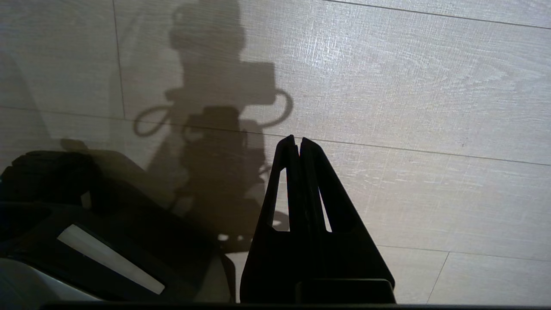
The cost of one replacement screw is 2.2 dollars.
Estimate depth: the spot at pixel <85, 96>. Roughly is fine.
Answer:
42 centimeters
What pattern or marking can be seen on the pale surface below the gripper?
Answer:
Faint wood grain with thin seam lines
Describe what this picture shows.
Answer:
A black gripper points out over a pale plank floor, with a dark shadow of a machine cast on it and part of a dark and grey device at the lower left.
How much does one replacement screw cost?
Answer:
One replacement screw costs 2.2 dollars.
What depth would a depth sensor at the camera report for the floor at <431, 108>? Roughly is fine.
Answer:
43 centimeters
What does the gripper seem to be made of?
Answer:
It seems to be made of black plastic.
